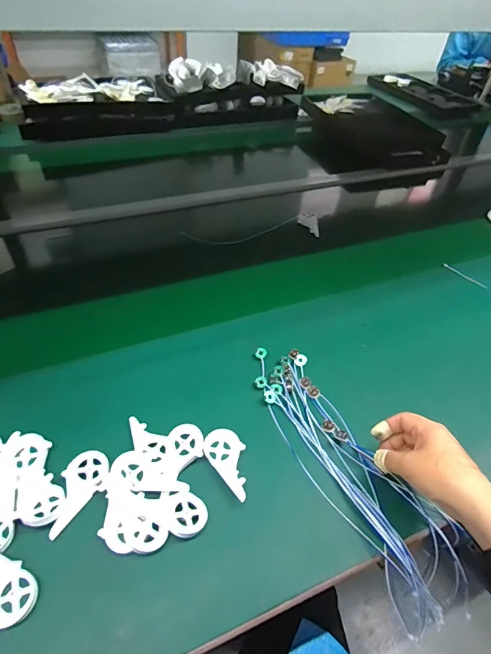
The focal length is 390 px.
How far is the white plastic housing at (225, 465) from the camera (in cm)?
47.0
